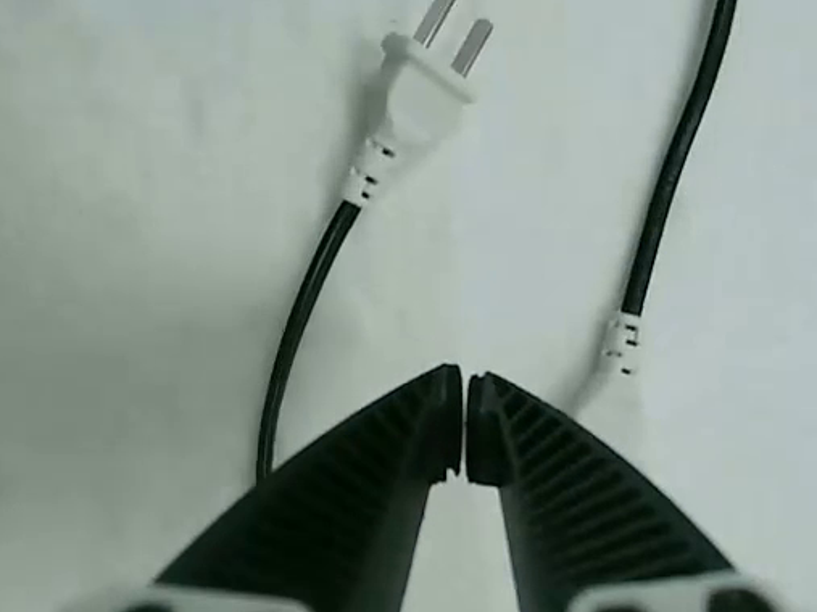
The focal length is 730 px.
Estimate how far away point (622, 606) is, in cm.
7.3
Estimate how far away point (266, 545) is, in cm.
8.7
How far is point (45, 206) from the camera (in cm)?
17.3
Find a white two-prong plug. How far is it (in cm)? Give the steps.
Location: (419, 90)
Endpoints: (373, 89), (460, 112)
Apparent span = √((460 - 373)² + (112 - 89)²) = 90 px
Physical span ≈ 2.1 cm
Distance from the camera = focal length · physical span / apparent span = 730 · 2.1 / 90 = 17.0 cm
